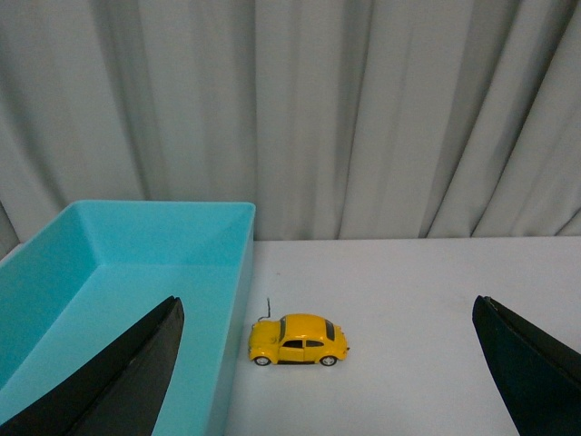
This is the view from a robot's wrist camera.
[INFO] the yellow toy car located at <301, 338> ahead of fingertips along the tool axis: 18cm
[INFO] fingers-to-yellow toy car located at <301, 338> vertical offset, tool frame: 21cm down
